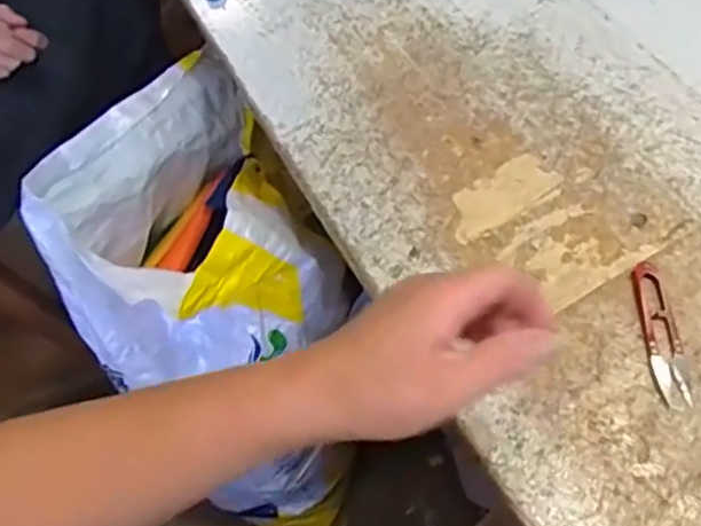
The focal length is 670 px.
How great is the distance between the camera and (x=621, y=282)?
1.757 feet

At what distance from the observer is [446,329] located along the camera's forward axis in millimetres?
289

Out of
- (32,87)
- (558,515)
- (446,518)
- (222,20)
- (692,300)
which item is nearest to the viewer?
(558,515)

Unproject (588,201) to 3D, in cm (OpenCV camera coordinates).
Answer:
(21.1, -5.5, 57.7)

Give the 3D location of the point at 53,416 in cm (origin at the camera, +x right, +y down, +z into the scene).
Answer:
(-12.1, 6.3, 28.9)

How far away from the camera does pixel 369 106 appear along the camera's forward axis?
26.08 inches

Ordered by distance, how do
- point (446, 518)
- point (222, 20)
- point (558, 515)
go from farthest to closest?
point (446, 518), point (222, 20), point (558, 515)

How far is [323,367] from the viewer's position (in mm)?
283

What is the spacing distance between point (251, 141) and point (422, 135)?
13.11 inches

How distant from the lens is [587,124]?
24.33 inches

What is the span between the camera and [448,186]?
1.980 feet

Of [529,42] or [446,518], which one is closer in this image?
[529,42]

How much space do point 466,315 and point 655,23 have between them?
0.54 m

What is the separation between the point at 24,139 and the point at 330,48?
404 mm

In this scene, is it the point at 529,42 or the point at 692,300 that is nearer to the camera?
the point at 692,300

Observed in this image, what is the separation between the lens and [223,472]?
28.9 cm

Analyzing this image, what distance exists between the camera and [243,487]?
100.2 cm

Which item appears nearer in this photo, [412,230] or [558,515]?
[558,515]

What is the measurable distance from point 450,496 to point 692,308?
827 mm

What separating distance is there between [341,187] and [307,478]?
605mm

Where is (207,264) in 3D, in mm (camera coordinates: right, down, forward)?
(-133, 1, 647)

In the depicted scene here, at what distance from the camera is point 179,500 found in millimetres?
286

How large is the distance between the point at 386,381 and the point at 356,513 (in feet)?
3.56
